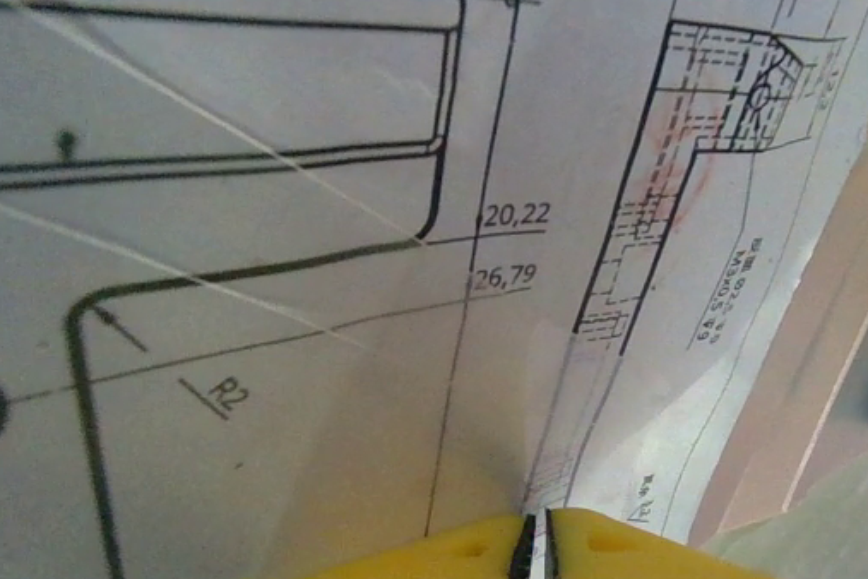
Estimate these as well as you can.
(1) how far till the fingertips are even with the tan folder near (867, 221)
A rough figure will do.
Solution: The remaining forward travel before the fingers are even with the tan folder near (867, 221) is 4 cm.
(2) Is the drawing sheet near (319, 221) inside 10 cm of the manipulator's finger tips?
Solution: yes
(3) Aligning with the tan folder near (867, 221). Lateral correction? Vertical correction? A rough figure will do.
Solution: The end effector points straight at the tan folder near (867, 221) after shifting 6 cm right and 3 cm up.
